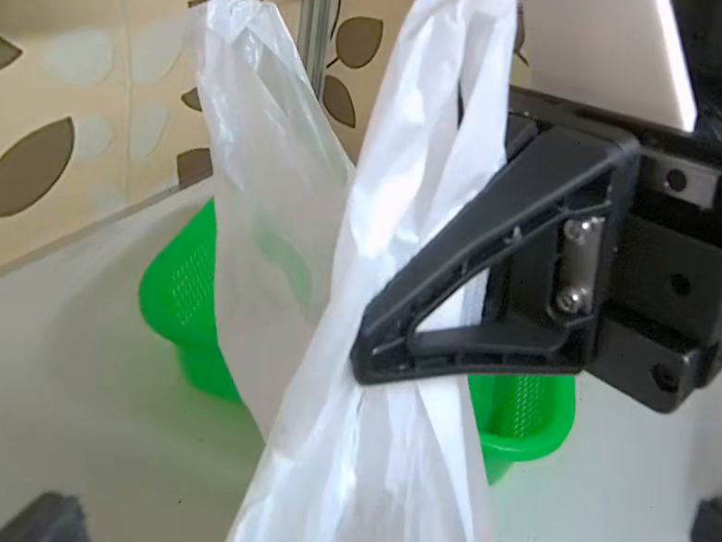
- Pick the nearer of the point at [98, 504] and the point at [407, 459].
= point at [407, 459]
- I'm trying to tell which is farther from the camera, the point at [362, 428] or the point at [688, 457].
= point at [688, 457]
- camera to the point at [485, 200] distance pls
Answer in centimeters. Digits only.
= 15.1
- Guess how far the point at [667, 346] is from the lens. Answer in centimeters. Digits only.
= 16.7
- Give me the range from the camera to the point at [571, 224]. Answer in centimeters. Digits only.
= 15.7
